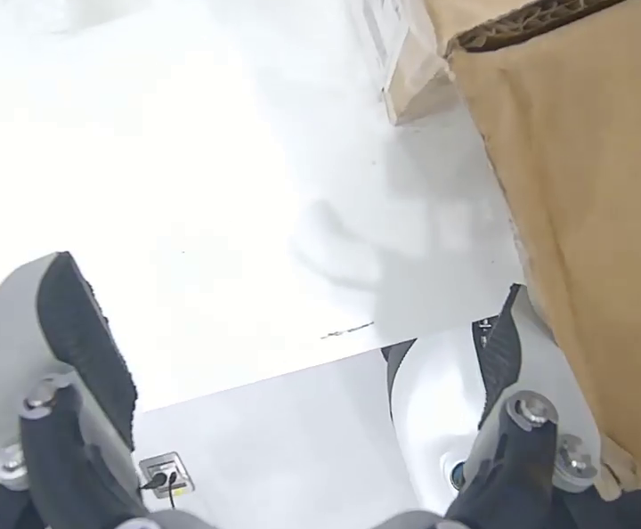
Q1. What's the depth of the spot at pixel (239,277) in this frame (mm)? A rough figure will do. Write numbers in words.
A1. two hundred seventy-nine millimetres

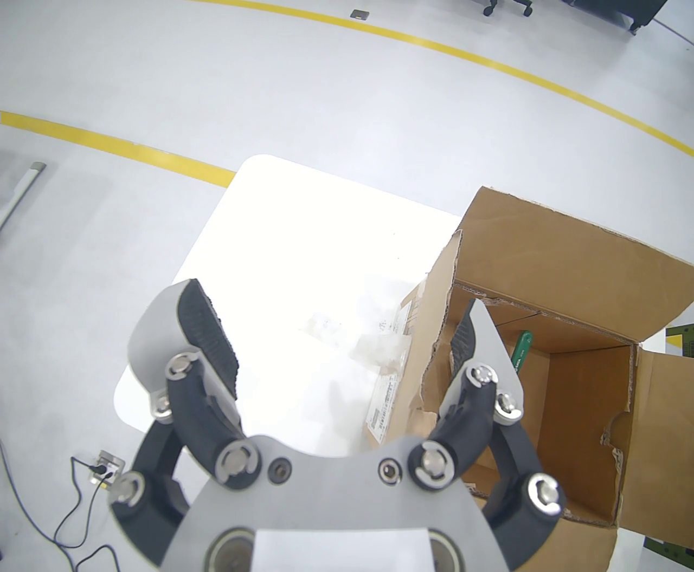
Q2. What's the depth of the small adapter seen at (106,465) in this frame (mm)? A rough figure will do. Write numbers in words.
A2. eight hundred eighty-one millimetres

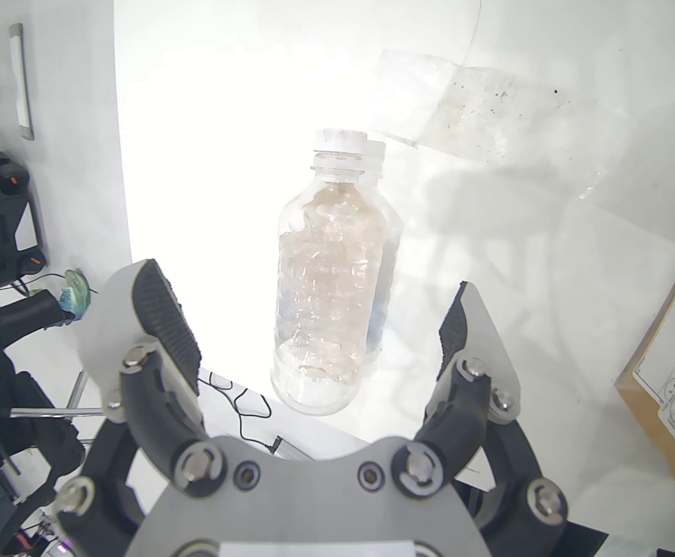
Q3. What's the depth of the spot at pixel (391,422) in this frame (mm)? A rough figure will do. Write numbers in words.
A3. two hundred fifty-seven millimetres

